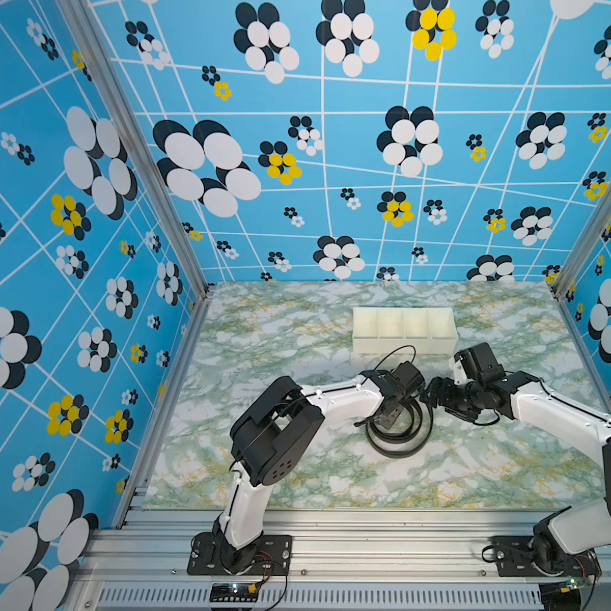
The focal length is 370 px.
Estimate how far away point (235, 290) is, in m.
1.23
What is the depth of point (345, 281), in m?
1.25
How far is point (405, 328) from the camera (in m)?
1.12
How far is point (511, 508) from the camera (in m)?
0.82
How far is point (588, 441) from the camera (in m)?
0.50
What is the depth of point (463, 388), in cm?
78.3
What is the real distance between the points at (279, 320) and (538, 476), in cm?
80.3
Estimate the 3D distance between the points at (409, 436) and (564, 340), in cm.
56.6
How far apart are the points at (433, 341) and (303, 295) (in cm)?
44.9
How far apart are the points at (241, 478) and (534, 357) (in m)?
0.85
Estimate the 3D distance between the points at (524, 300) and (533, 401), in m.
0.68
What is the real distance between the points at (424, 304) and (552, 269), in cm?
43.2
